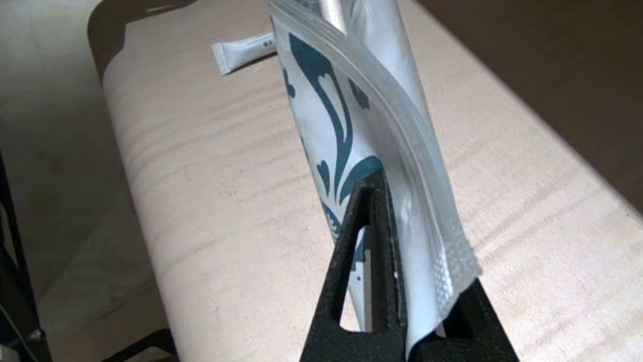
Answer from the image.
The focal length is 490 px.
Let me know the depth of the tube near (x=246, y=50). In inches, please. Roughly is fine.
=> 12 inches
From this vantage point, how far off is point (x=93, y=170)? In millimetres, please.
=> 1435 millimetres
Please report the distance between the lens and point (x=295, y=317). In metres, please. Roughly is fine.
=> 0.21 metres
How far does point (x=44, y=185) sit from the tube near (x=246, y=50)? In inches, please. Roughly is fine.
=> 55 inches
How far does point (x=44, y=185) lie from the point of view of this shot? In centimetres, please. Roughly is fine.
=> 146 centimetres
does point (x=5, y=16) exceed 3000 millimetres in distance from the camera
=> no
